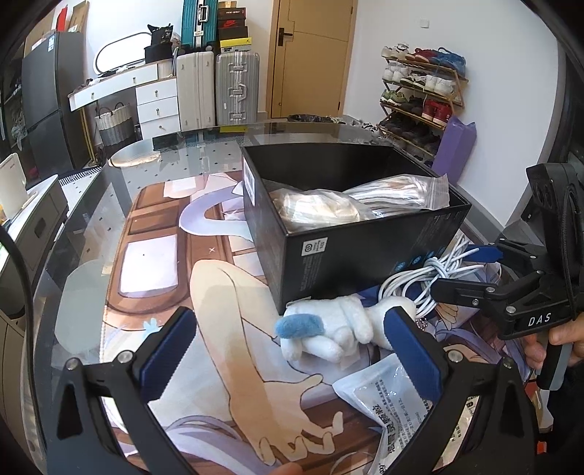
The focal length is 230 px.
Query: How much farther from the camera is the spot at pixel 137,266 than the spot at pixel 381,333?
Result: Approximately 0.041 m
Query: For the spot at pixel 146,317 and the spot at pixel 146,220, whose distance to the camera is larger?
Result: The spot at pixel 146,220
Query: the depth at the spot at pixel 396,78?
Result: Approximately 1.191 m
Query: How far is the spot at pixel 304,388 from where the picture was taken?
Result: Approximately 0.114 m
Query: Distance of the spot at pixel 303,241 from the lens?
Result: Approximately 0.105 m
